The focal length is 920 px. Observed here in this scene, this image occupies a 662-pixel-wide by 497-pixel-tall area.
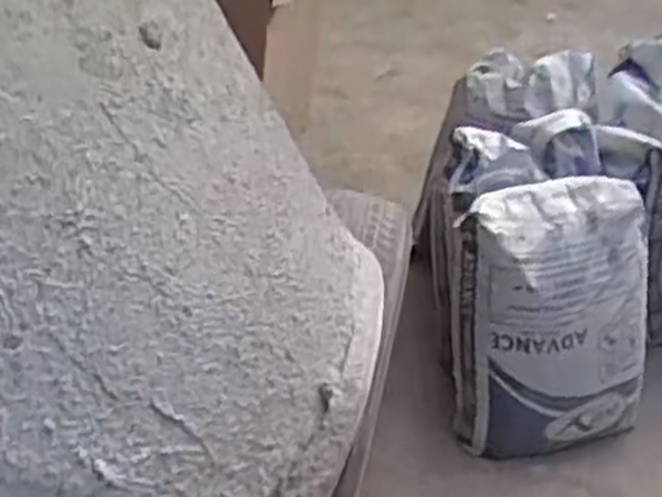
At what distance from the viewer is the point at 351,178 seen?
8.182 ft

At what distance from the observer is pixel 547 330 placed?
1.637 meters

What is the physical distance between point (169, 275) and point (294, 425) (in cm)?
14.6

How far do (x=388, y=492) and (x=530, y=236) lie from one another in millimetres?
536

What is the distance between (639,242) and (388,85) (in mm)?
1108

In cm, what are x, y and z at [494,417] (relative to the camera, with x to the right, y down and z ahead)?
(30.2, 31.3, 169.1)

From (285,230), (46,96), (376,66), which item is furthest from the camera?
(376,66)

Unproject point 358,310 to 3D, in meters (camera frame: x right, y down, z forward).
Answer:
(0.021, 0.048, 0.710)

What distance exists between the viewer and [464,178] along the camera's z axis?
1.817 meters

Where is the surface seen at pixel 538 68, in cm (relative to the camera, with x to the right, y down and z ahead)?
(44.1, -38.2, 194.3)

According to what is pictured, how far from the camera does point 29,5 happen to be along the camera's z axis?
0.504 m

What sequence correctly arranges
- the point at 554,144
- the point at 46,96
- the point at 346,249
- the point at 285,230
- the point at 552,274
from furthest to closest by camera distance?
1. the point at 554,144
2. the point at 552,274
3. the point at 346,249
4. the point at 285,230
5. the point at 46,96

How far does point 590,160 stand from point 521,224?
322 millimetres

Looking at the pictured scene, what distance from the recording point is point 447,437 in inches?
71.30

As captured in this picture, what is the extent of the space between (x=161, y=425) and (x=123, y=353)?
0.053 meters

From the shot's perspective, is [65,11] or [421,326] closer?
[65,11]

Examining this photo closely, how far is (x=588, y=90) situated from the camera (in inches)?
80.41

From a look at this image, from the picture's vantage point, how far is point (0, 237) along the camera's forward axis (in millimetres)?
480

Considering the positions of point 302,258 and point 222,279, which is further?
point 302,258

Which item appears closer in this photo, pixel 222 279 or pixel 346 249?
pixel 222 279

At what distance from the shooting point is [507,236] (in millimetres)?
1624

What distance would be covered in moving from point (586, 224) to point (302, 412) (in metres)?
1.140

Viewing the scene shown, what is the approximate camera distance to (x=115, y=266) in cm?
53.0
